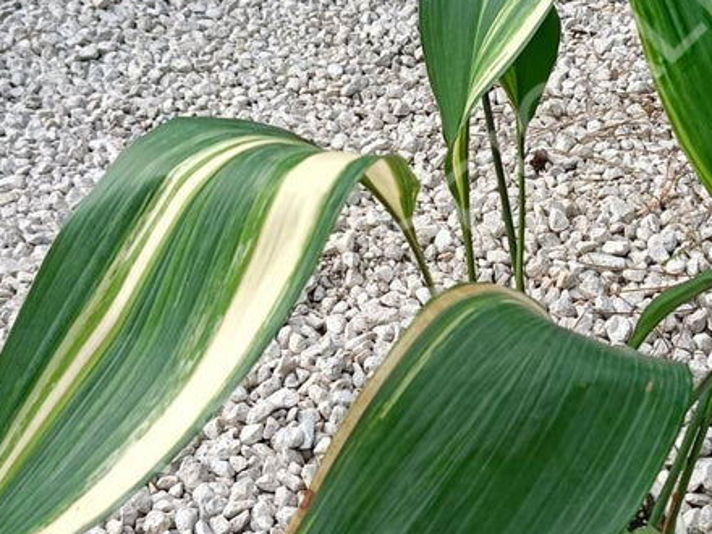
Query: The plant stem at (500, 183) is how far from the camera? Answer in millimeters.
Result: 1239 mm
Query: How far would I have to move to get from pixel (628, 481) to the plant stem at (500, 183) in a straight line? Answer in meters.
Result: 0.425 m
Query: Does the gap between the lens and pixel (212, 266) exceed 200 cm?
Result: no
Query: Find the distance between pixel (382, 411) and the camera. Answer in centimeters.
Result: 85.0 cm
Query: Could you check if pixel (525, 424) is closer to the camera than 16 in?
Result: no
